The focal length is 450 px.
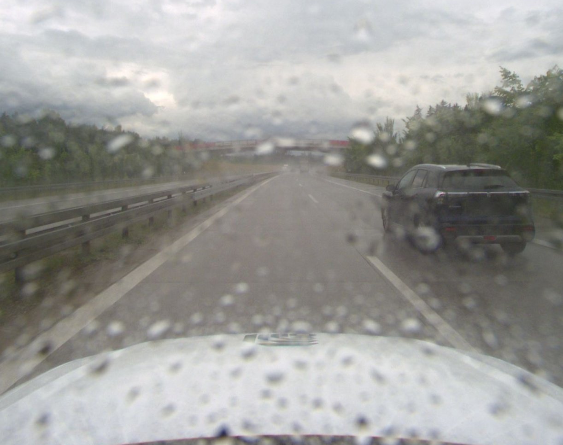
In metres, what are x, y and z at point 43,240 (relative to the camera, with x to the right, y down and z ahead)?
(-3.00, 0.20, 5.64)

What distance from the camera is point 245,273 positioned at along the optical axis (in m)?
6.54

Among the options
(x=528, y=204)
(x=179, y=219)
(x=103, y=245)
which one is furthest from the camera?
(x=528, y=204)

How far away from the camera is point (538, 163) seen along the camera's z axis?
1969cm

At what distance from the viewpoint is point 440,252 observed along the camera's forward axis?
7.14 m

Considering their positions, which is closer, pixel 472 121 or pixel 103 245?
pixel 103 245

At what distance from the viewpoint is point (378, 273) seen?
661 cm

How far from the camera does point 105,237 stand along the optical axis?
430 inches

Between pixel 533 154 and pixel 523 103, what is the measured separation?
97.3 inches

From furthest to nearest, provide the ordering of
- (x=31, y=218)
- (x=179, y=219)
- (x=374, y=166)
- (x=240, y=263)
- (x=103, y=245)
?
(x=374, y=166) > (x=179, y=219) > (x=103, y=245) > (x=240, y=263) > (x=31, y=218)

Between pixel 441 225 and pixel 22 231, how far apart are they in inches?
205

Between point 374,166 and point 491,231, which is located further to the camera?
point 374,166

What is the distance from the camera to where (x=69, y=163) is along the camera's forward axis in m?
39.8

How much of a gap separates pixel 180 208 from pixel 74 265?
11.1 metres

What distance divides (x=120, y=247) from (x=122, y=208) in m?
1.11

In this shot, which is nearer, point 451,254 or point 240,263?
point 451,254

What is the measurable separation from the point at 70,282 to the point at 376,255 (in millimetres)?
4843

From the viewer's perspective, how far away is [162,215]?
50.1 ft

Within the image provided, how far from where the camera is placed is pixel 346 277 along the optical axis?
623 centimetres

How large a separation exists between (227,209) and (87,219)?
9.16m

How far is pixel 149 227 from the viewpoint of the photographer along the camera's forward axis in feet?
37.3

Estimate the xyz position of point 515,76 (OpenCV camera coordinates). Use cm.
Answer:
(1077, -668, 2014)

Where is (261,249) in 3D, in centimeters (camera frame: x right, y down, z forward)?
(-37, 46, 826)
